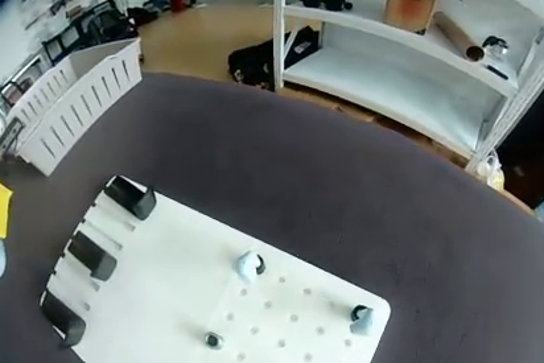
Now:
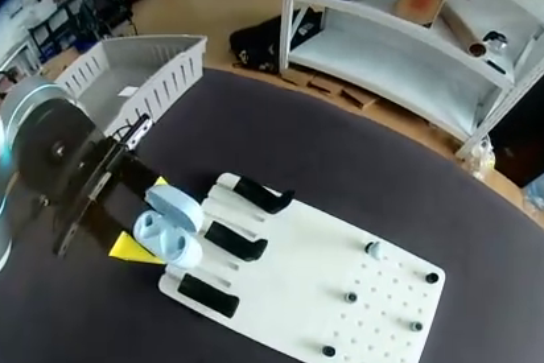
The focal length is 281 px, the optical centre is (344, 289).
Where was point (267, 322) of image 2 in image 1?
[115, 362]
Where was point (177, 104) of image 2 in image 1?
[111, 110]
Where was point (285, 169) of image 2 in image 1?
[179, 166]
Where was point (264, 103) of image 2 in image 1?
[185, 97]
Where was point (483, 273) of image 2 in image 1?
[464, 306]
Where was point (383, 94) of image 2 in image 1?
[381, 110]
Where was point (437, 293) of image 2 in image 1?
[372, 340]
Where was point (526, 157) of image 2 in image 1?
[537, 175]
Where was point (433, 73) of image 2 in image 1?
[435, 89]
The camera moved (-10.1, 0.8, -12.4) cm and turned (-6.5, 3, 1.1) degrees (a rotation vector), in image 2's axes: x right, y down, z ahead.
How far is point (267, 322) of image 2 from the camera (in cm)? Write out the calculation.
Same point in image 1: (115, 362)
Lens distortion: too large to triangulate
Depth by eye: about 27.4 cm
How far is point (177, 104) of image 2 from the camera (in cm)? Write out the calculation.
Same point in image 1: (111, 110)
Lens distortion: too large to triangulate
Depth by eye: about 30.3 cm
